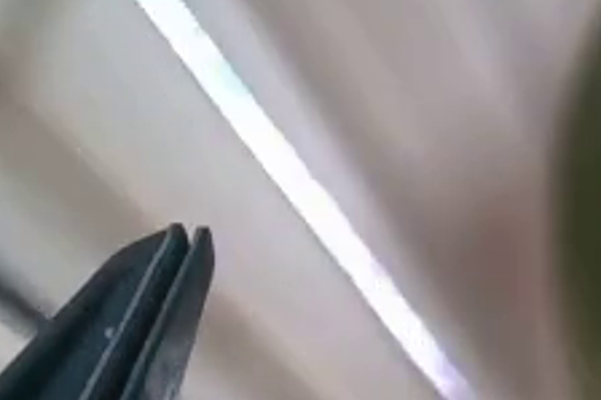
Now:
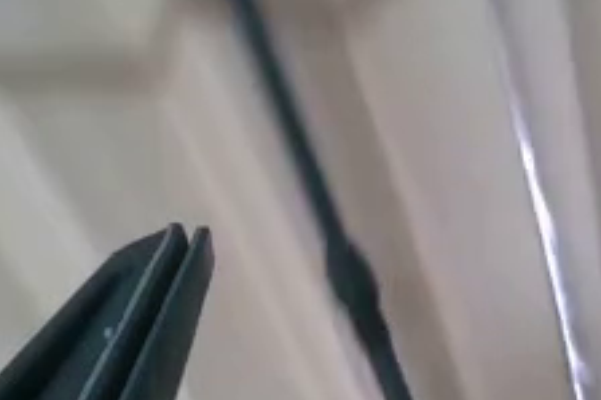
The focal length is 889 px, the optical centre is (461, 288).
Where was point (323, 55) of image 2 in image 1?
[3, 116]
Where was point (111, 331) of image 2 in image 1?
on the gripper
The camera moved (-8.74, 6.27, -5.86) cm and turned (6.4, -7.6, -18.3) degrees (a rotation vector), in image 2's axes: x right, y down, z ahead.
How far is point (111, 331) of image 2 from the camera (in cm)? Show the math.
In image 1: it moves with the camera, so can't triangulate
Depth by eye ≈ 13.1 cm
